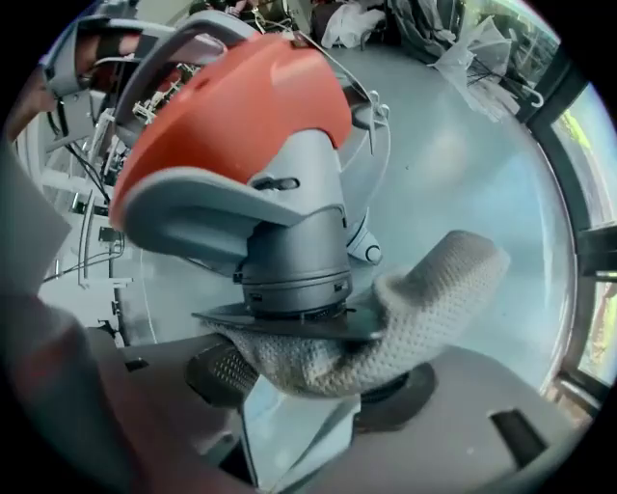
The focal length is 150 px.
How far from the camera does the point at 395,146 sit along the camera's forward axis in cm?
45.4

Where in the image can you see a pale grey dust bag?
(423, 298)

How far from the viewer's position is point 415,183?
0.423m

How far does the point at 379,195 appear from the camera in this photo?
45.9cm

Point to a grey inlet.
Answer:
[294,241]

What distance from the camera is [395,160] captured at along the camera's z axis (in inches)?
17.74

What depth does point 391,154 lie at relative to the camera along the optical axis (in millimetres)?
456

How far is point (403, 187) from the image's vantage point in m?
0.436

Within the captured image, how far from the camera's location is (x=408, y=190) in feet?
1.409

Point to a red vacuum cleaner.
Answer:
(241, 106)

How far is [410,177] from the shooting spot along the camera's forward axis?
1.411 feet
